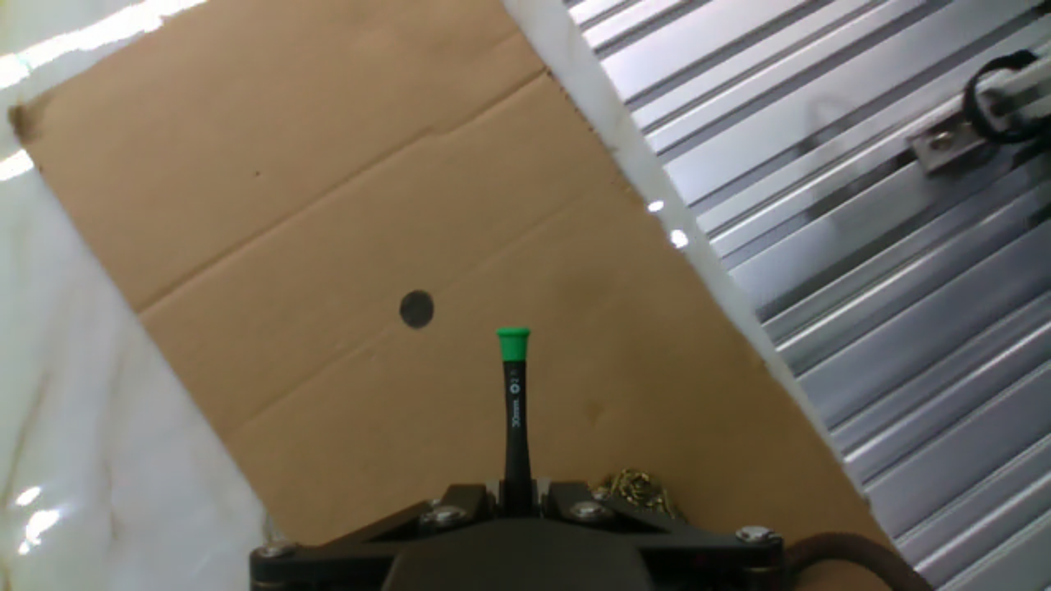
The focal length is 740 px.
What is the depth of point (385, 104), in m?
0.460
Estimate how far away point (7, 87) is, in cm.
44.4
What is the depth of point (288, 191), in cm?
44.9
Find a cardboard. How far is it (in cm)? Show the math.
Location: (329, 197)
Opposite edges: (248, 476), (640, 197)
Span in pixels = √((640 − 248)² + (476 − 197)²) = 481 px
Physical span ≈ 28.8 cm
Depth = focal length × physical span / span in pixels = 740 × 28.8 / 481 = 44.3 cm
